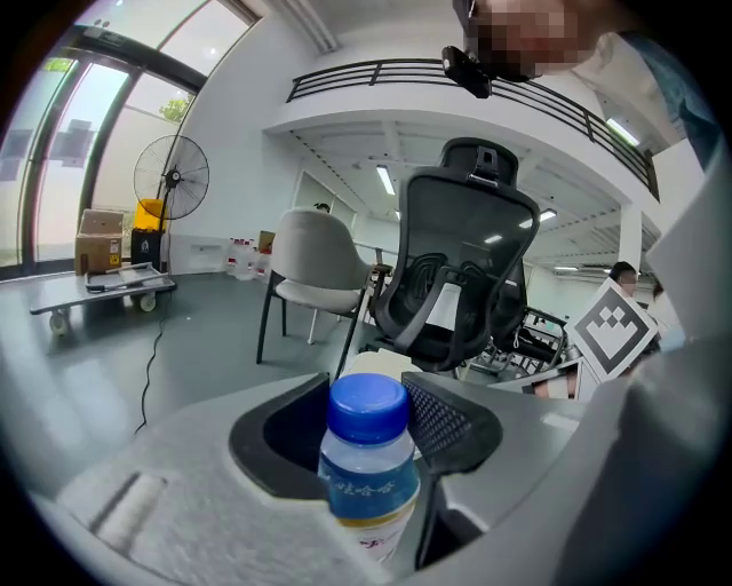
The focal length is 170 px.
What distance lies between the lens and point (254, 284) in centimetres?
211.0

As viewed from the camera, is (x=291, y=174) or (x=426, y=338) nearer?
(x=426, y=338)

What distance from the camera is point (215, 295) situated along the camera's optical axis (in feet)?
4.650

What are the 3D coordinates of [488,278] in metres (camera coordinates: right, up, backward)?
(0.471, 0.038, -0.578)

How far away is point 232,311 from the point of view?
1246mm

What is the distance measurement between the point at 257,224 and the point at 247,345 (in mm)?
2710

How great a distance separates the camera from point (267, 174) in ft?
8.391

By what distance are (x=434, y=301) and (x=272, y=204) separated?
3.563m

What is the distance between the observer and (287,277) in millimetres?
642

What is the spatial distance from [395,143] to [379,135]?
1.244 feet

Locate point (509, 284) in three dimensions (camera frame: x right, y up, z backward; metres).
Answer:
(0.787, 0.023, -0.786)

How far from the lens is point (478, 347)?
0.579 m

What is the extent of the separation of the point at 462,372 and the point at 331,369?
79.5 cm

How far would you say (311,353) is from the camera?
3.436 feet

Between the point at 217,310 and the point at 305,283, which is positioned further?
the point at 217,310

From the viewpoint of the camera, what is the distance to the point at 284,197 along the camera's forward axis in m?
3.160

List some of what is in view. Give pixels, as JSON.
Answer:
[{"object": "small clear bottle", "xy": [368, 473]}]

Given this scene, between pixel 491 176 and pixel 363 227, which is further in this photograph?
pixel 363 227
